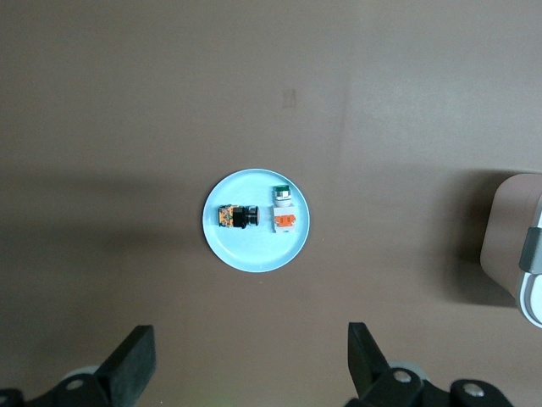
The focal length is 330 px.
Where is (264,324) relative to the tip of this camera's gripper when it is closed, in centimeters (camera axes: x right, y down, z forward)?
(-0.7, 16.1, 46.0)

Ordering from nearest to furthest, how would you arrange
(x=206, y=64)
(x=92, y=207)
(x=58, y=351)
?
(x=206, y=64) < (x=92, y=207) < (x=58, y=351)

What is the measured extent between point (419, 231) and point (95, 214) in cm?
58.0

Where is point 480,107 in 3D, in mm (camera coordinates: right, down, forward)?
(351, -170, 552)

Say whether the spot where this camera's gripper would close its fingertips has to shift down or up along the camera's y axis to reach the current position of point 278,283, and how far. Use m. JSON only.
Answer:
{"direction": "down", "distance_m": 0.079}

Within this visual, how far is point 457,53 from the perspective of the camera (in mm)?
534

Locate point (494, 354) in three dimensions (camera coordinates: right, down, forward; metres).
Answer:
(0.441, 0.294, 0.649)

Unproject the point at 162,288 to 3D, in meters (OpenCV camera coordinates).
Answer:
(-0.207, 0.150, 0.605)

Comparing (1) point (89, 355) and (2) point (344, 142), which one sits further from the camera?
(1) point (89, 355)

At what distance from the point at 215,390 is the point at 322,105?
1.904 feet

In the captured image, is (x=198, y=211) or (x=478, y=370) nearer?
(x=198, y=211)

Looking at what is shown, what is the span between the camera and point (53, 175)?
0.559 meters

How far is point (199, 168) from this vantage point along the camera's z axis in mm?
563

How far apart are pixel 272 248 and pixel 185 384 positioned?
33.3 centimetres

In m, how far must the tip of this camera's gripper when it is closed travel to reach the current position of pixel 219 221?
0.400

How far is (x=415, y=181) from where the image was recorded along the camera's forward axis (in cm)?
57.6

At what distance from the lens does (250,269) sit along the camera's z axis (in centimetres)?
58.7

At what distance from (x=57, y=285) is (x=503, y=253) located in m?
0.773

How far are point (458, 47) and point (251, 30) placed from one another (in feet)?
1.114

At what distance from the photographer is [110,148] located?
0.552 m

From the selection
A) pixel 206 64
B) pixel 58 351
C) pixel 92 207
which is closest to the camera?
pixel 206 64

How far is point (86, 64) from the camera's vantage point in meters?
0.525

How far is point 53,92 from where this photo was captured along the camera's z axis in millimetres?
532

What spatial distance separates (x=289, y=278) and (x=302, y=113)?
0.968ft

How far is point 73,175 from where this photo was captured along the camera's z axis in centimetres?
56.0

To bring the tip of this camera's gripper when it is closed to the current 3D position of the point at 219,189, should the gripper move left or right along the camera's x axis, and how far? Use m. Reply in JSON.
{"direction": "left", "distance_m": 0.083}

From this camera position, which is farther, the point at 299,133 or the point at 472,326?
the point at 472,326
